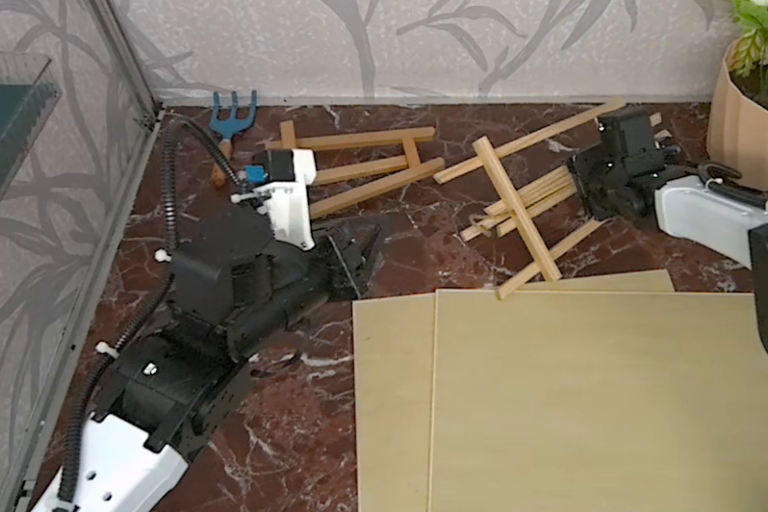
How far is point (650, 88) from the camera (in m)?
1.258
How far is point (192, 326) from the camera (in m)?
0.530
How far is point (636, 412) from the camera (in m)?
0.903
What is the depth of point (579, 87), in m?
1.264
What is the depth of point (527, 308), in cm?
99.0
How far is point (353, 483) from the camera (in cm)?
83.2
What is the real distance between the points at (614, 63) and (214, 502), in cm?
88.6
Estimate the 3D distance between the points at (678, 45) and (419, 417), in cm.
74.2
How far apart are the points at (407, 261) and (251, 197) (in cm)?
45.9
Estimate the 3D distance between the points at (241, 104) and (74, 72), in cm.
26.7
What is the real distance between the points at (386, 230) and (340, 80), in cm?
60.9
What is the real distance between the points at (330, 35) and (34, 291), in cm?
56.5
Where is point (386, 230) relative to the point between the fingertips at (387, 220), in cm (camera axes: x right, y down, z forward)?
0.0, 0.8, -1.3
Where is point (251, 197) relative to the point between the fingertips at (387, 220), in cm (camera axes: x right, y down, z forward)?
-10.6, -2.7, -9.7
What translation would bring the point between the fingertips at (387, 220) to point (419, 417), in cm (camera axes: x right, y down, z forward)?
2.2, 25.7, 17.6
